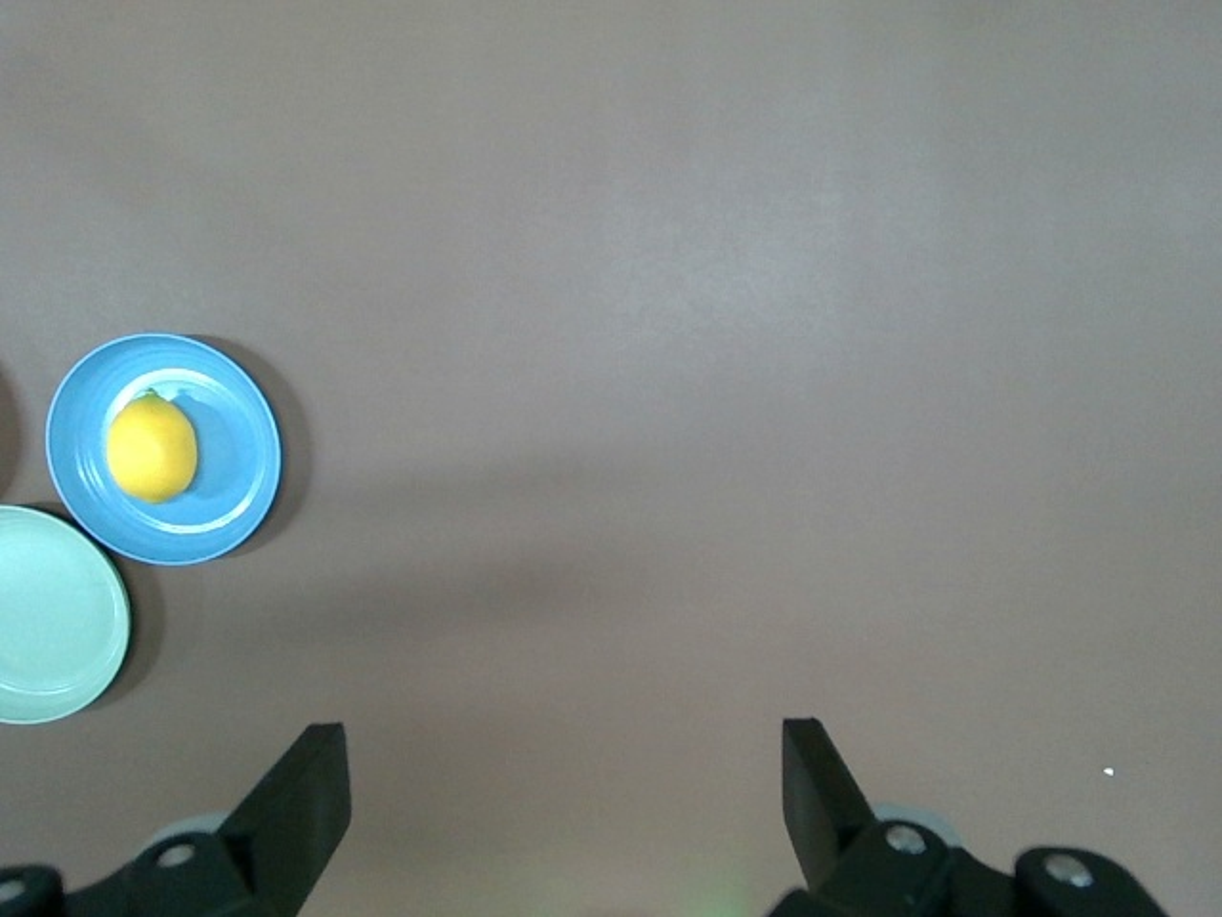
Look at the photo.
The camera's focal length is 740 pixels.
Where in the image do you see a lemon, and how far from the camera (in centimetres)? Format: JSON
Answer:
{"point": [151, 446], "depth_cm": 57.9}
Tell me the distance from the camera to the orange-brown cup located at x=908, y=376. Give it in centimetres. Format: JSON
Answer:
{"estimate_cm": null}
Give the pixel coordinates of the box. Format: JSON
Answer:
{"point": null}
